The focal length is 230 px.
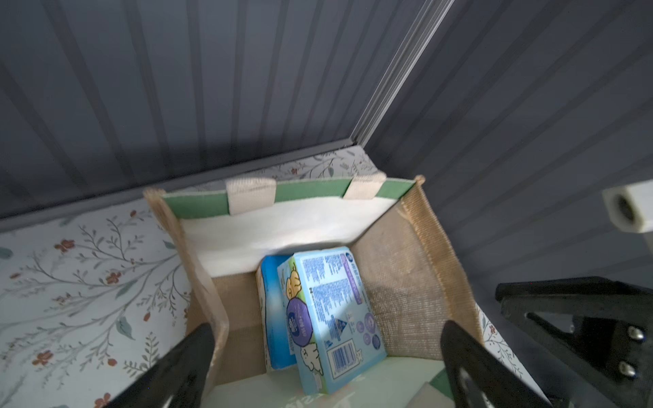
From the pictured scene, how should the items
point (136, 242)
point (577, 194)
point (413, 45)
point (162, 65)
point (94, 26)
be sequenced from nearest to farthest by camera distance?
1. point (94, 26)
2. point (162, 65)
3. point (136, 242)
4. point (577, 194)
5. point (413, 45)

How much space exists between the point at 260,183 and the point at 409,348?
0.240 m

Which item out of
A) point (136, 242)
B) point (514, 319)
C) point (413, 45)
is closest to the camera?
point (514, 319)

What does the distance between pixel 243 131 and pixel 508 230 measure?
1.821 feet

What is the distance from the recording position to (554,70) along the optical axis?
35.7 cm

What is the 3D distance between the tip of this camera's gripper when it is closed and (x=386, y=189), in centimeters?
17.8

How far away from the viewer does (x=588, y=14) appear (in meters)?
0.319

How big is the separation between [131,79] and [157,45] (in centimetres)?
5.0

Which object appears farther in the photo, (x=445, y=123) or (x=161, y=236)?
(x=445, y=123)

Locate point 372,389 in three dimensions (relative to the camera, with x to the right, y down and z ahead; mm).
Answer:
(44, 163, 214)

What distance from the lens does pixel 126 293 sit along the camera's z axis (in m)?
0.303

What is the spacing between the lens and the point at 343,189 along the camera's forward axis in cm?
23.1

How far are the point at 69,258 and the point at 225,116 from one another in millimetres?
276

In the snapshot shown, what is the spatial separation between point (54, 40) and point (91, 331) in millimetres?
295

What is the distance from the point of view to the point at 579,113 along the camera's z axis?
0.350 m

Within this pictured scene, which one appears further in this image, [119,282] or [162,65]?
[119,282]

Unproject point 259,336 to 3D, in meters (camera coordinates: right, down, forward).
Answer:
(-0.096, 0.179, 0.330)

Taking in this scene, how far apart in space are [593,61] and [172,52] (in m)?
0.568

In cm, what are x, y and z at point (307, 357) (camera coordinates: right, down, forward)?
(-2.0, 15.5, 24.7)

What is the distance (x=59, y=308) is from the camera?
0.899ft

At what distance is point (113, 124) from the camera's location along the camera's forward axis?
29.4 centimetres

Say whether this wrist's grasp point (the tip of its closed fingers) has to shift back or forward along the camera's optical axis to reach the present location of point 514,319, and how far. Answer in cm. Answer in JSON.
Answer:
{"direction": "forward", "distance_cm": 9.4}

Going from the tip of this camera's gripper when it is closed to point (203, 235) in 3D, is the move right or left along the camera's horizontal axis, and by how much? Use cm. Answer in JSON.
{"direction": "left", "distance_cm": 11.4}

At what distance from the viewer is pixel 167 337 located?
0.297m

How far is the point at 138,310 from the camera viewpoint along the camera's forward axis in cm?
30.0

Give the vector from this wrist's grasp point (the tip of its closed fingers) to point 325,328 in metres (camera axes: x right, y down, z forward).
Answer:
(0.000, 0.077, 0.154)

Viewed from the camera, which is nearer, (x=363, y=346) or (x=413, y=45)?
(x=363, y=346)
